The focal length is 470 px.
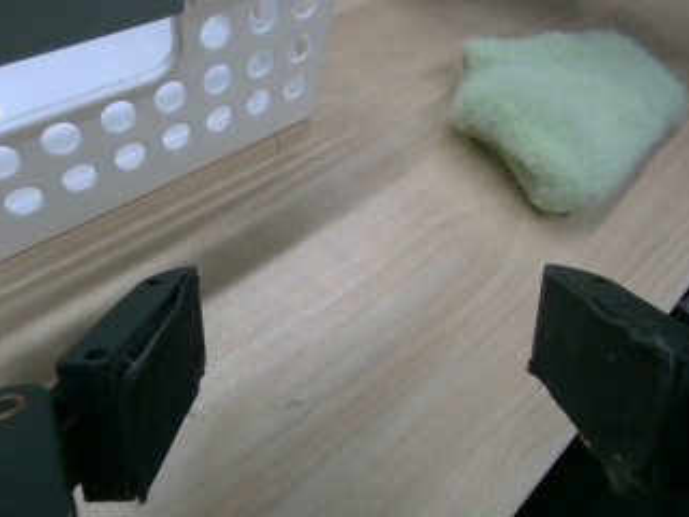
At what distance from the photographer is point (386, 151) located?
0.182 meters

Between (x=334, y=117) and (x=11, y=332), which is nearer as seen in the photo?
(x=11, y=332)

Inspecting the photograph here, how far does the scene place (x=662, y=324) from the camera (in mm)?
71

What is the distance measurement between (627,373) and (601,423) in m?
0.011

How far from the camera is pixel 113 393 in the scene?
6.2 centimetres

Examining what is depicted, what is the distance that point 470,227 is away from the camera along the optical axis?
0.169 m

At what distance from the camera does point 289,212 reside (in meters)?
0.159

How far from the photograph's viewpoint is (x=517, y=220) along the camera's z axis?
17.5 centimetres

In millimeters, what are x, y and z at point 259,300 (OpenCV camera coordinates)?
(-26, 13, 140)

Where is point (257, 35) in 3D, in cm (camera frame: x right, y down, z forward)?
(-2.5, -6.3, 13.1)

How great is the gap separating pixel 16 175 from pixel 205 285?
5.5 cm

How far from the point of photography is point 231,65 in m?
0.132

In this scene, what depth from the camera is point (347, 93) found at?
195 mm

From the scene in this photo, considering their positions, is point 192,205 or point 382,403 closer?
point 382,403

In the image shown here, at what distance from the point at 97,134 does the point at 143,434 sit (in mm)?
86

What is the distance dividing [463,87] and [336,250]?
87 mm

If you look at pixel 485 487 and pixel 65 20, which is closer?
pixel 65 20
